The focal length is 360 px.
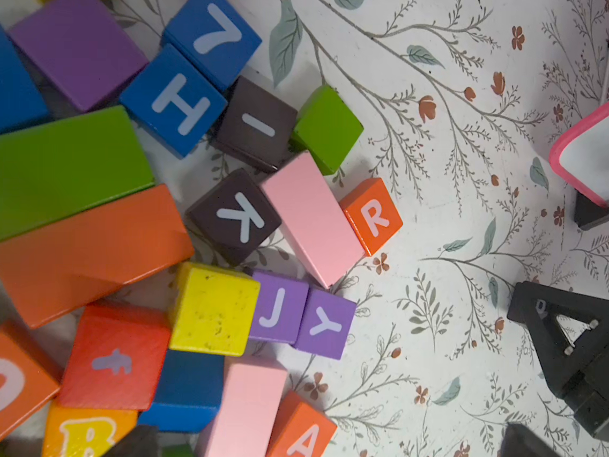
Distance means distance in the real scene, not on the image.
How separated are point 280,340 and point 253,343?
18 mm

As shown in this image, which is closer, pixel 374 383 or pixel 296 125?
pixel 296 125

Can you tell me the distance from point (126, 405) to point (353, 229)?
11.9cm

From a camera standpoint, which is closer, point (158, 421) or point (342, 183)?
point (158, 421)

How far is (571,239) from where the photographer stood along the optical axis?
0.999ft

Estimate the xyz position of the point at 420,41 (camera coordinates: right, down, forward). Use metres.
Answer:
(0.072, -0.107, 0.218)

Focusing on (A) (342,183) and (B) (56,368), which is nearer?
(B) (56,368)

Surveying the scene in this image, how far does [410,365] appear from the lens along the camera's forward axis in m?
0.229

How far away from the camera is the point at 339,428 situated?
20.7cm

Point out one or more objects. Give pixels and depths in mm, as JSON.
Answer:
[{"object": "pink block", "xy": [311, 221], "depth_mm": 176}]

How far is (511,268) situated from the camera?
0.884 ft

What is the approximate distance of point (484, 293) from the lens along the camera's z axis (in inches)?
10.11

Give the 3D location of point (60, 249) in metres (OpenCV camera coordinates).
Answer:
(-0.084, 0.007, 0.135)

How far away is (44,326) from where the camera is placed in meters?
0.146

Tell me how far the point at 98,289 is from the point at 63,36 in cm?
8.3

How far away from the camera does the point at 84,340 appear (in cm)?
12.7

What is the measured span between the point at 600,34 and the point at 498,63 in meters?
0.150

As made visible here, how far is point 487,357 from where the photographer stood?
263mm
